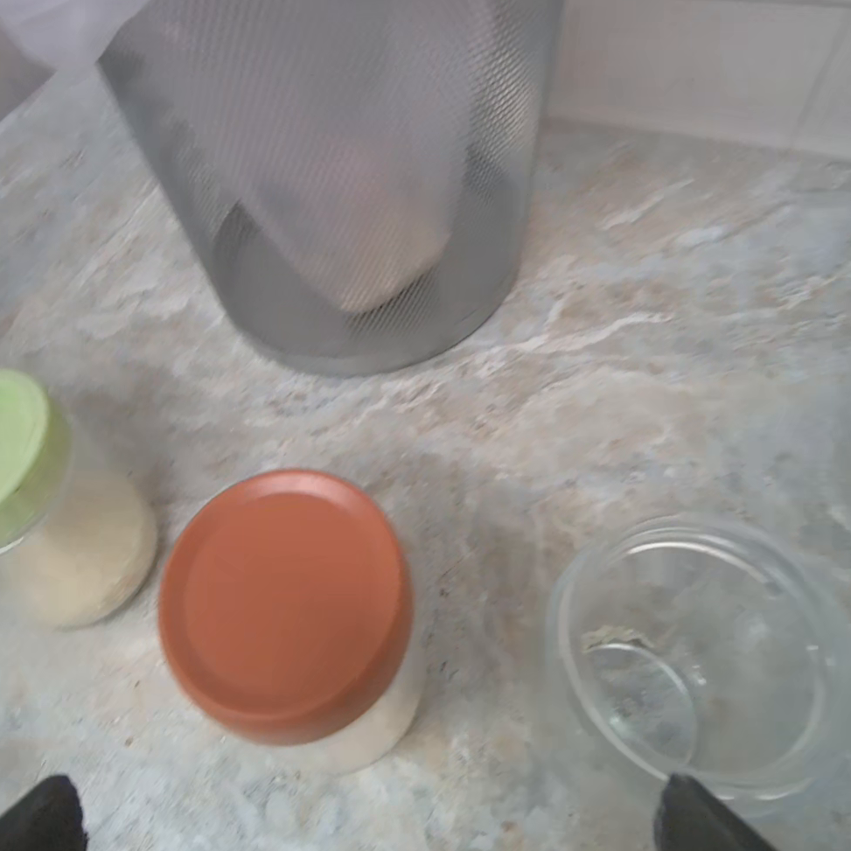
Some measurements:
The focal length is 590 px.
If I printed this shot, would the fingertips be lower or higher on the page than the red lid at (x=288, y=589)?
lower
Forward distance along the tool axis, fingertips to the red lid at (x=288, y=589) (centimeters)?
8.9 cm
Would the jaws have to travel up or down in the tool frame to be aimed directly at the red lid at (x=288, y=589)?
down
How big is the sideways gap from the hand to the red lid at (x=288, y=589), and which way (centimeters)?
2.4 cm left
